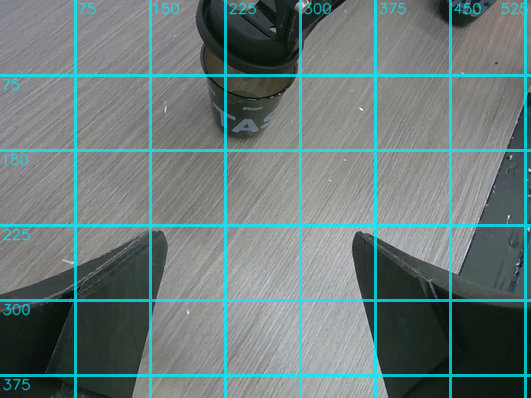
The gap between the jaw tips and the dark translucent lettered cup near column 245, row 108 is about eighteen centimetres.
